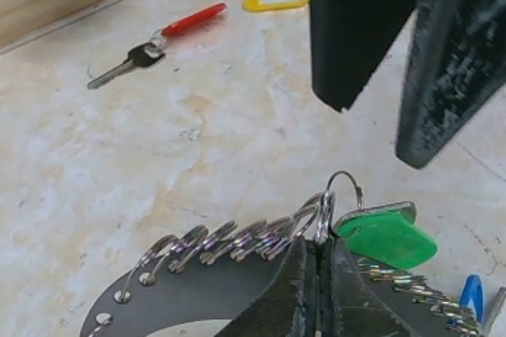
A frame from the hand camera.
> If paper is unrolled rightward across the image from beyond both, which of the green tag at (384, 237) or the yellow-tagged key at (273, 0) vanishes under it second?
the green tag
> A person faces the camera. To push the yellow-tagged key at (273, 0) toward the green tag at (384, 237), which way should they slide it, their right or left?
left
